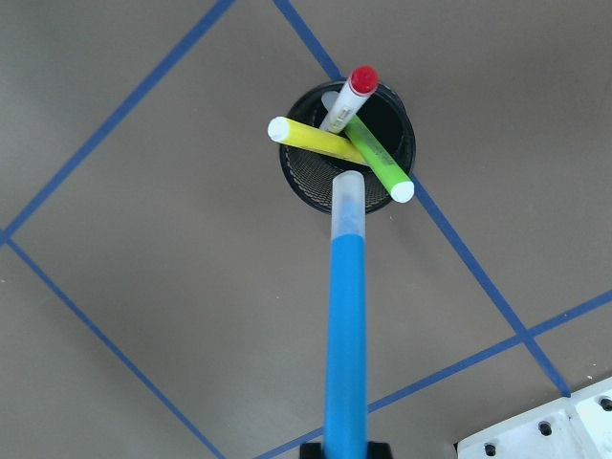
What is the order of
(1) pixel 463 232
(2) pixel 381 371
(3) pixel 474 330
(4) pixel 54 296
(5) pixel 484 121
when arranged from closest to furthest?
1. (5) pixel 484 121
2. (1) pixel 463 232
3. (3) pixel 474 330
4. (2) pixel 381 371
5. (4) pixel 54 296

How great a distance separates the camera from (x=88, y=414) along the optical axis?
58.9cm

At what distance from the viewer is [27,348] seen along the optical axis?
564 millimetres

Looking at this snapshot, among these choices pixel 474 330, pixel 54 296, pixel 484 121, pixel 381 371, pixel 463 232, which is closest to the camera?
pixel 484 121

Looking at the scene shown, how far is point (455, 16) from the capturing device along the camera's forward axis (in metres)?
0.332

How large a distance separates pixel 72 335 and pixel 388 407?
0.386 m

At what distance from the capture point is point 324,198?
32.2 centimetres

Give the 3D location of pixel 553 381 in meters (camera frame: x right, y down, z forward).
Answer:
(0.242, 0.150, 0.431)

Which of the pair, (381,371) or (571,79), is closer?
(571,79)

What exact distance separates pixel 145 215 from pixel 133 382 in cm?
23.1

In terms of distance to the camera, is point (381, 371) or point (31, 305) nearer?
point (381, 371)

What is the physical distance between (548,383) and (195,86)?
0.439 m

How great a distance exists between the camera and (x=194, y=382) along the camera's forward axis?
0.527 m

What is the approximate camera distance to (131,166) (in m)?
0.434

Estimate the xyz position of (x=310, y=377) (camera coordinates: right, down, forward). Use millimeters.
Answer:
(5, 166, 489)

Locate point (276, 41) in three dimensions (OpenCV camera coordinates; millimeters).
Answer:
(-24, -154, 363)

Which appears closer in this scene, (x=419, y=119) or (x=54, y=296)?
(x=419, y=119)

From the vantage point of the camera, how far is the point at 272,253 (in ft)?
1.444

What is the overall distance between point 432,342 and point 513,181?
0.580 feet

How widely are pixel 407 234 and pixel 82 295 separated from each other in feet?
1.228

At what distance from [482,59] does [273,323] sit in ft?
1.039

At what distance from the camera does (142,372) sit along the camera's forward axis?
1.765 feet

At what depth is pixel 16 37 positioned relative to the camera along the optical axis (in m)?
0.406
